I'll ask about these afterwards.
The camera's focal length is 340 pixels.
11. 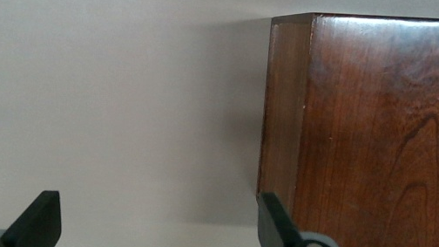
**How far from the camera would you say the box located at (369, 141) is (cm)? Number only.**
41.7

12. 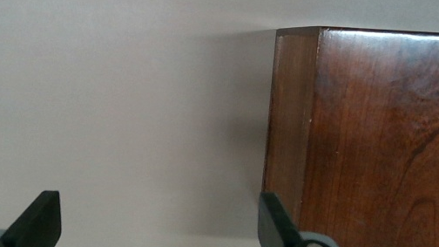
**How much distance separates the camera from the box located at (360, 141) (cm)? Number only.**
41.0

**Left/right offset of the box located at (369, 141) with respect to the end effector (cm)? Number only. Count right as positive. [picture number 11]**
24.5

